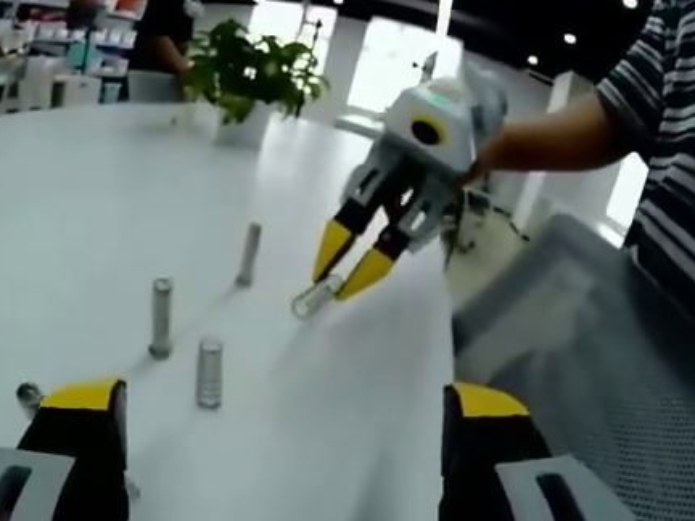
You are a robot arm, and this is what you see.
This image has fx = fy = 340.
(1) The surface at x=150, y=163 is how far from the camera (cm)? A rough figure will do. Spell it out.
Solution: Fifty-two centimetres
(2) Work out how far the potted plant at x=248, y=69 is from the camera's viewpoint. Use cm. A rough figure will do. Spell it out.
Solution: Seventy-one centimetres
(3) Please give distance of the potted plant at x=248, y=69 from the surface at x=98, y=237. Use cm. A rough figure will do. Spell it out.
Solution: Sixty-two centimetres
